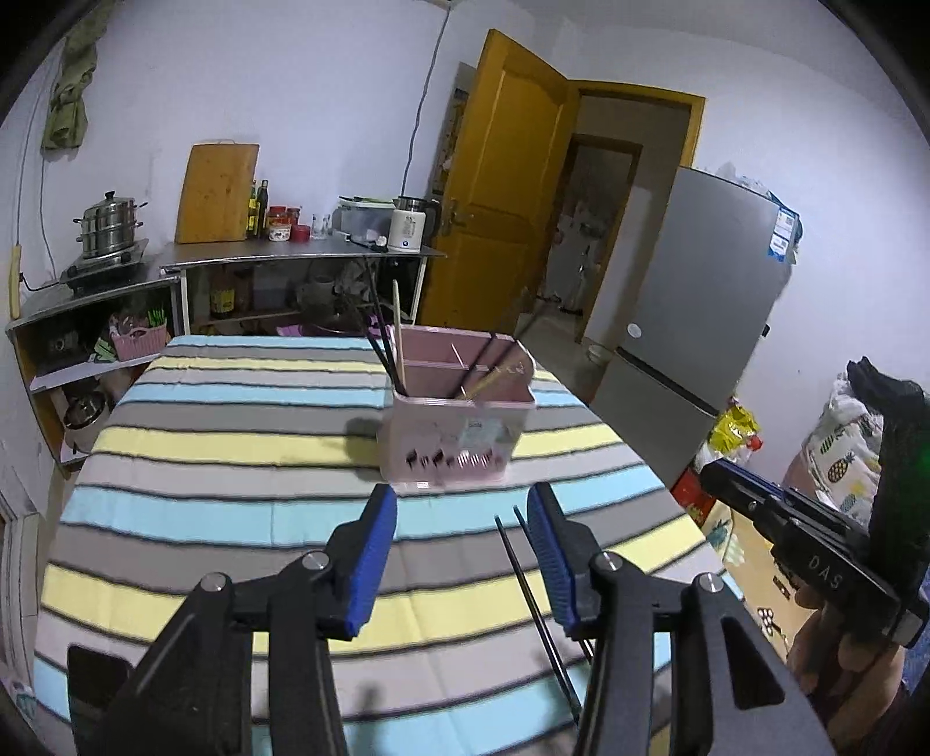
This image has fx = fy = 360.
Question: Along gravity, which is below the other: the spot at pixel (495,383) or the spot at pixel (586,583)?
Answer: the spot at pixel (495,383)

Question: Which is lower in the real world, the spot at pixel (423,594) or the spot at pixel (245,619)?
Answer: the spot at pixel (423,594)

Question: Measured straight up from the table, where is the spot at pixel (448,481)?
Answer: 0 mm

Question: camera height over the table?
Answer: 280 mm

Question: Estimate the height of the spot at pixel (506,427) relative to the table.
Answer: 74 mm

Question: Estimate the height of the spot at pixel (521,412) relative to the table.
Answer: 93 mm

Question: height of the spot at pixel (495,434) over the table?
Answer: 64 mm

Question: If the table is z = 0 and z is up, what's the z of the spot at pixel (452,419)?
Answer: 82 mm

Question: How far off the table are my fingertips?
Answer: 182 mm

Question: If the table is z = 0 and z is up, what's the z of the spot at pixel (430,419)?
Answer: 81 mm

